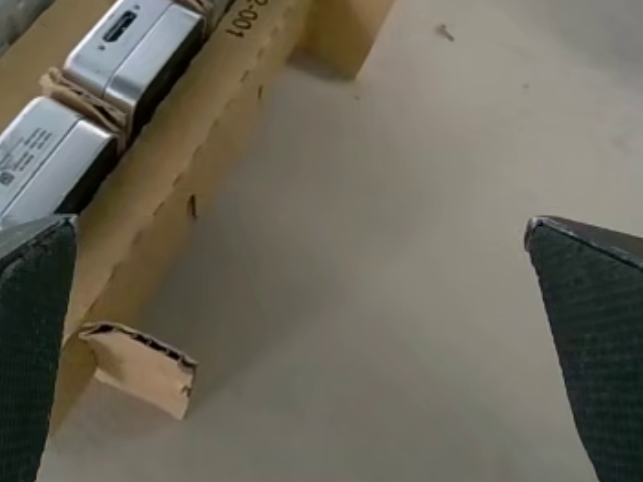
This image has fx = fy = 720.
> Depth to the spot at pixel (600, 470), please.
92 mm from the camera.
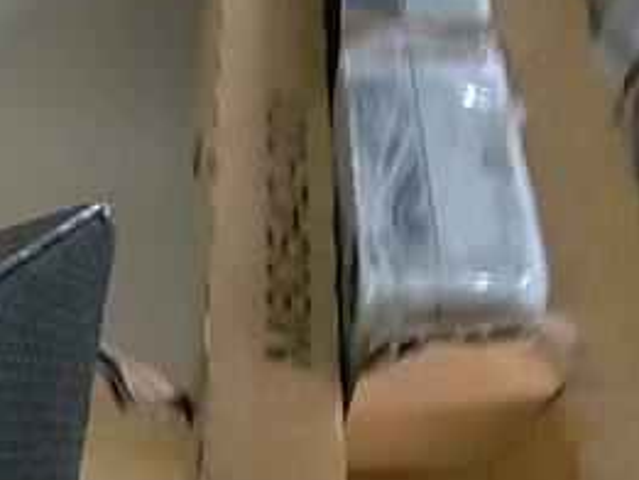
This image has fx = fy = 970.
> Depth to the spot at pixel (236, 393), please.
115 mm from the camera.
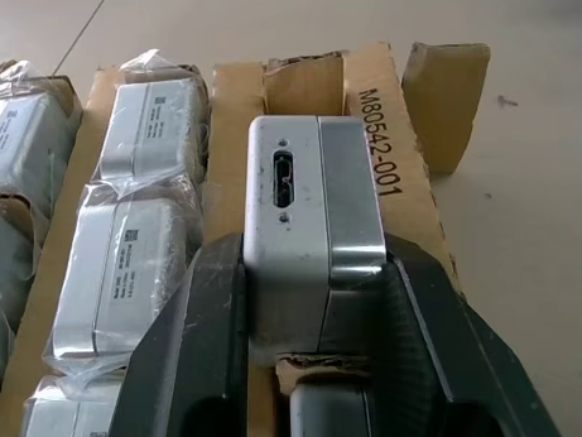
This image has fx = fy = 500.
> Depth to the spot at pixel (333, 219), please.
84 mm from the camera.
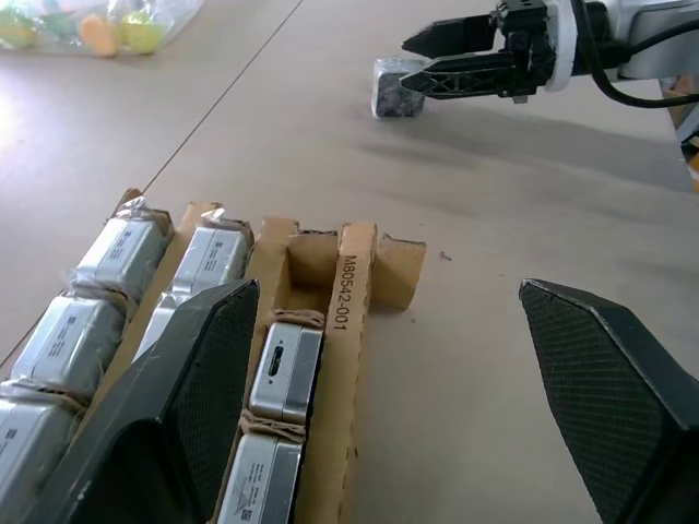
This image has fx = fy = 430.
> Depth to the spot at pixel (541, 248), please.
276 mm from the camera.
